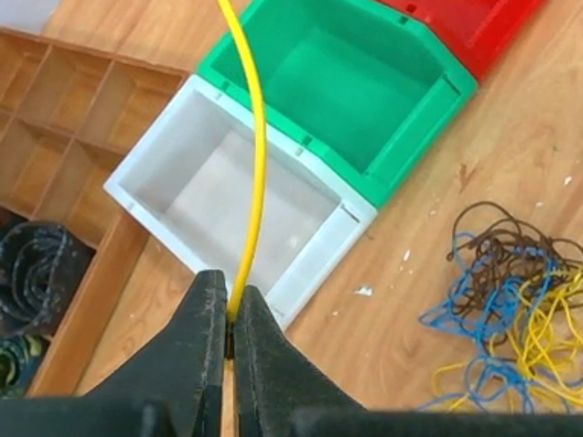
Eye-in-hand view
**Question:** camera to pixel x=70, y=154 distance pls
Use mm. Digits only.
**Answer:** 591

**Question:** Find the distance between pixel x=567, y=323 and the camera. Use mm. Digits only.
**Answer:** 460

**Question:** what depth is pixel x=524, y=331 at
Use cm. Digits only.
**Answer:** 44.3

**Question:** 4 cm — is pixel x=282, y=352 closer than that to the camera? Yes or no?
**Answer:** no

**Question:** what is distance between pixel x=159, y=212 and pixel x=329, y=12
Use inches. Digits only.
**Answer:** 8.9

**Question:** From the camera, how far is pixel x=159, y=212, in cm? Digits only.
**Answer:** 58.2

